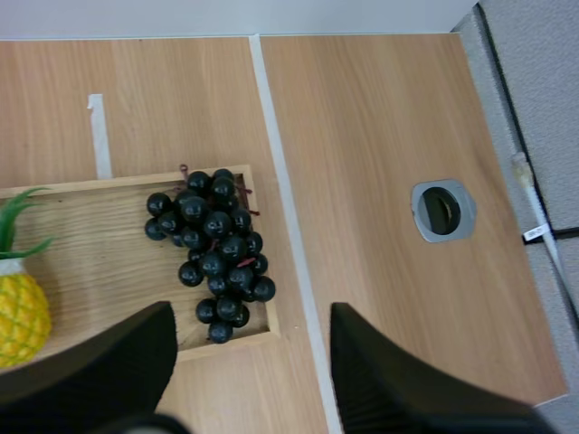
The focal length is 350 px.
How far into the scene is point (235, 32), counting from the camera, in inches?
~14.7 in
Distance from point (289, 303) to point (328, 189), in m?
~0.123 m
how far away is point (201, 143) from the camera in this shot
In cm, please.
~34.4 cm
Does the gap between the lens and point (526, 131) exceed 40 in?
no
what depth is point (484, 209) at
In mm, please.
~404 mm
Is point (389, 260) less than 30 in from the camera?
yes
